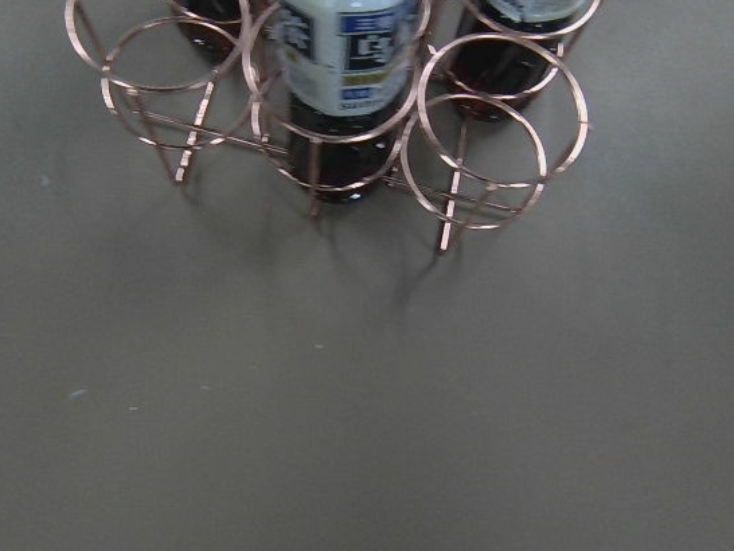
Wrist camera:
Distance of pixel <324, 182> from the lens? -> 384 millimetres.
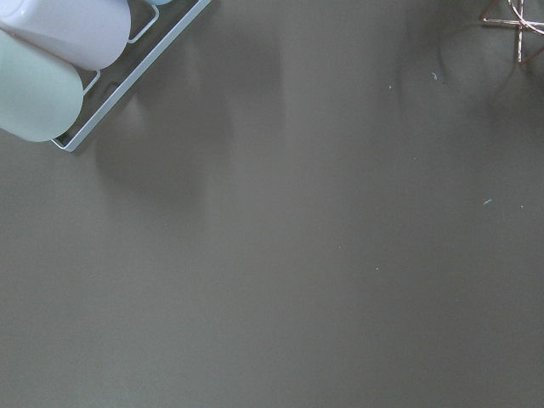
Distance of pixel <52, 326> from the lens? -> 402 millimetres.
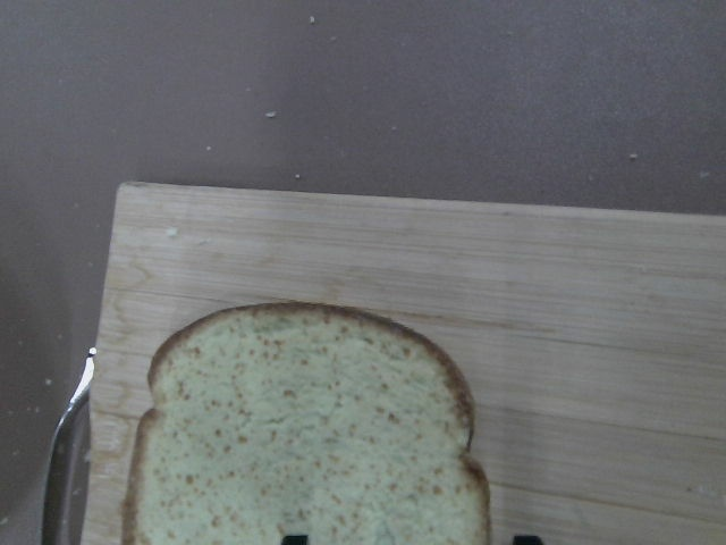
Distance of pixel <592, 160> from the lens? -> 179 millimetres.
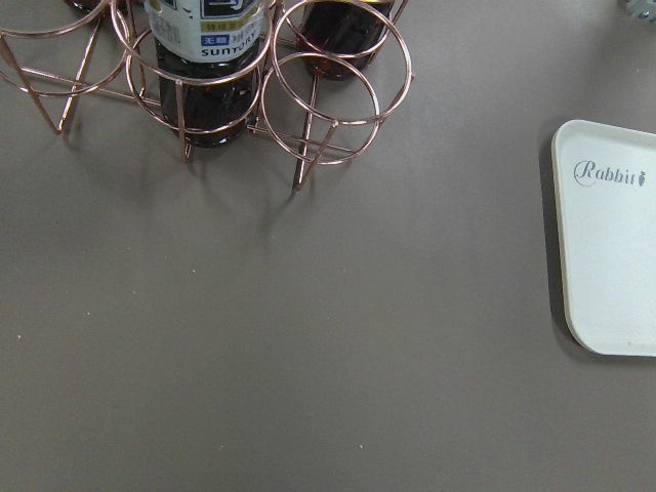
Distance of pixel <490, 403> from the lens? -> 383 millimetres.
